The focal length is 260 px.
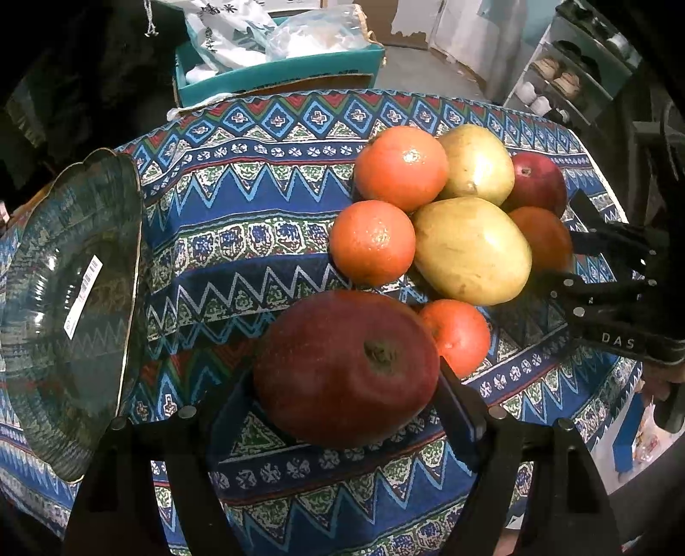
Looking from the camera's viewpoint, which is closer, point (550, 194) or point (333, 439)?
point (333, 439)

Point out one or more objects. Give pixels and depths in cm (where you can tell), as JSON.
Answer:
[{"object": "large dark red apple", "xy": [347, 368], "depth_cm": 7.9}, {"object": "shoe rack", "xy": [566, 81]}, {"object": "teal box", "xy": [278, 72], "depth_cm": 28.6}, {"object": "patterned blue tablecloth", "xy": [257, 239], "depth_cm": 14.4}, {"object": "clear glass bowl", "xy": [72, 300]}]

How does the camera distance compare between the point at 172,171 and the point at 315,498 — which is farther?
the point at 172,171

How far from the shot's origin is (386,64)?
94.3 centimetres

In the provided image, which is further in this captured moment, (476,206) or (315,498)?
(476,206)

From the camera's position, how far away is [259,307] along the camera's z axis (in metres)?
0.133

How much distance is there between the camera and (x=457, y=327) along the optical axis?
4.71 inches

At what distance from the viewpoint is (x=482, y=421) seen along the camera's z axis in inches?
2.59

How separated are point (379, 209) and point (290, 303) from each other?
6.8 centimetres

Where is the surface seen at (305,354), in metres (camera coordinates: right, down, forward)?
(-0.011, 0.021, 0.082)

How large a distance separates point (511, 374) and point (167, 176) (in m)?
0.303

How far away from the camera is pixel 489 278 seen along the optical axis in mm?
119

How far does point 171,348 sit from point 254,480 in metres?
0.084

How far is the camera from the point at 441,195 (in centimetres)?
16.2

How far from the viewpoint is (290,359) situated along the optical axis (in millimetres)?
83

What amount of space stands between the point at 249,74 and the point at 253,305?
1.173ft

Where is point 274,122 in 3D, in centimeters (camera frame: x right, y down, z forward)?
(-5.6, -14.0, 18.6)

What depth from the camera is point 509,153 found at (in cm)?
23.3
